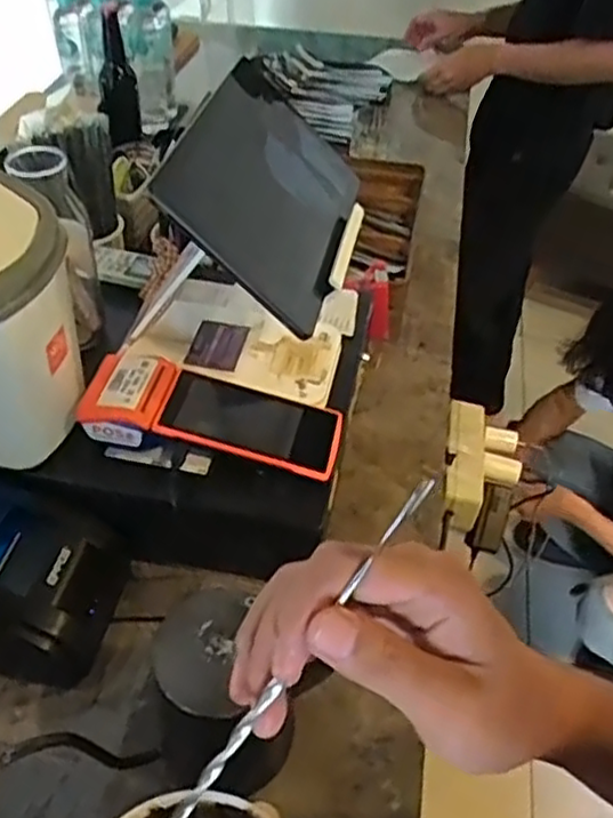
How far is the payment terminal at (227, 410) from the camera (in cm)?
66.7
